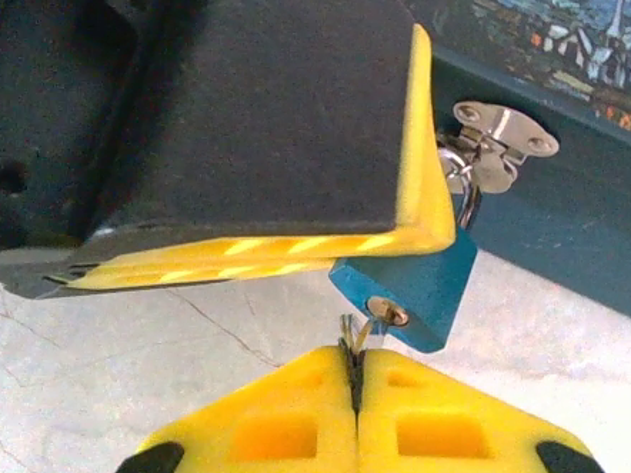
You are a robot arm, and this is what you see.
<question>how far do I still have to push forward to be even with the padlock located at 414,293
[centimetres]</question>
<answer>About 0.9 cm along the axis.</answer>
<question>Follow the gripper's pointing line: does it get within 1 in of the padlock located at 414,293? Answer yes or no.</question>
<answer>yes</answer>
